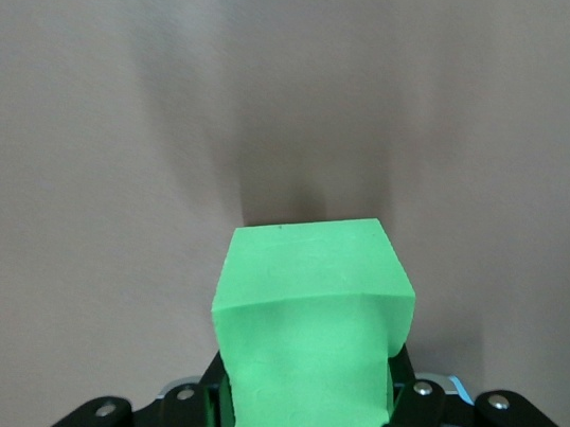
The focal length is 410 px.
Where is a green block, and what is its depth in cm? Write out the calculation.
Pixel: (314, 303)
Opposite edges: (218, 345), (410, 321)
Span in pixels = √((410 − 218)² + (345 − 321)²) = 193 px
Physical span ≈ 5.8 cm
Depth = focal length × physical span ÷ span in pixels = 410 × 5.8 ÷ 193 = 12.3 cm
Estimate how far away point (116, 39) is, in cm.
15.8
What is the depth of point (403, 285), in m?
0.126
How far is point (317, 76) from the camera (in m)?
0.171
